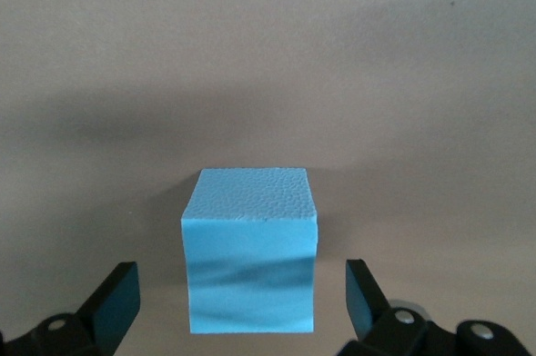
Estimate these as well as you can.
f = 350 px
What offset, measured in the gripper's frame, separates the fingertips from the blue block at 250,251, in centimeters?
right: 0.4 centimeters, up: 1.7 centimeters and back: 1.9 centimeters
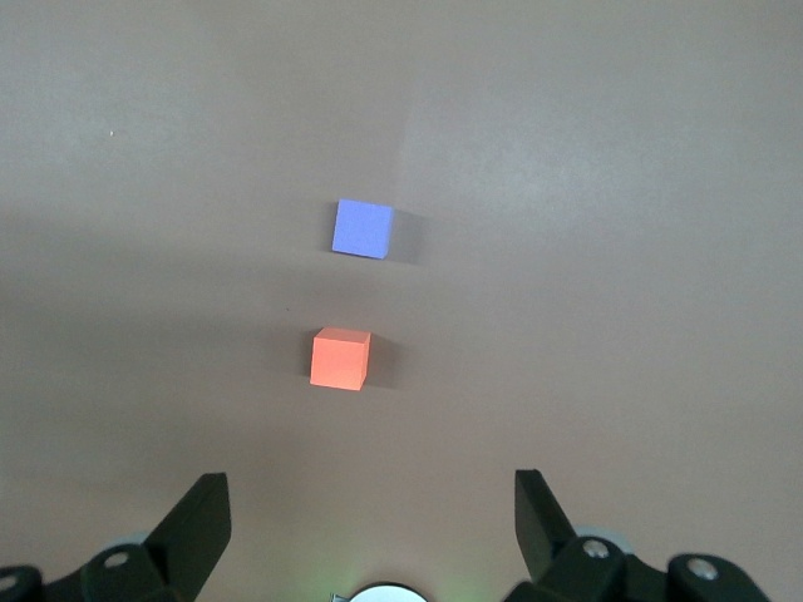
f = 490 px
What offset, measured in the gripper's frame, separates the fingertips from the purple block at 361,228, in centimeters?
left: 3.5 centimeters, up: 9.8 centimeters and forward: 41.2 centimeters
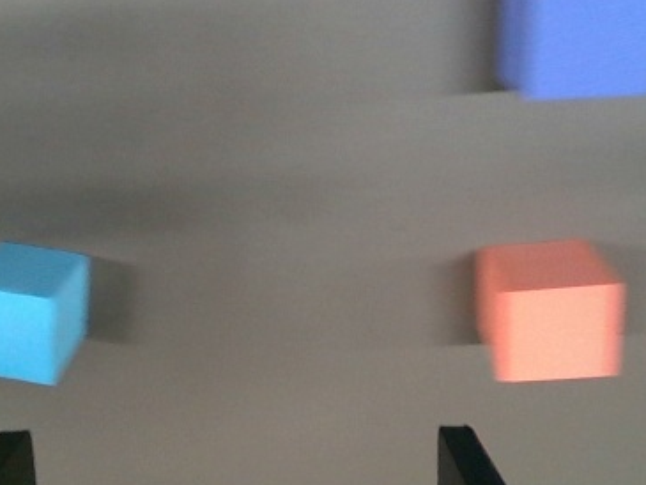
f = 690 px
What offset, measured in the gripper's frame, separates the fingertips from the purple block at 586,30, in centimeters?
right: 15.8 centimeters, up: 11.6 centimeters and forward: 17.4 centimeters
